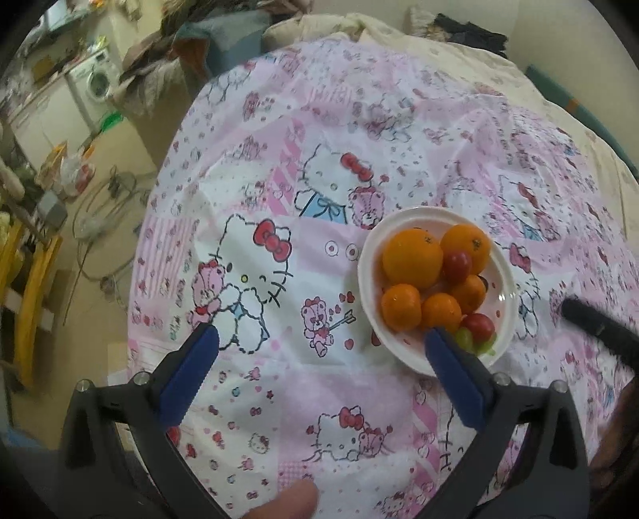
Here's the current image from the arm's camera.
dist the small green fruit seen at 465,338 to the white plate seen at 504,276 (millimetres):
110
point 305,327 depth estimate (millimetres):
209
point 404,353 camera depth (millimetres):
193
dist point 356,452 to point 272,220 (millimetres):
237
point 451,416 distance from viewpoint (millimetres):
178
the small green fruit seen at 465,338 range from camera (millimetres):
195
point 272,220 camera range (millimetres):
250
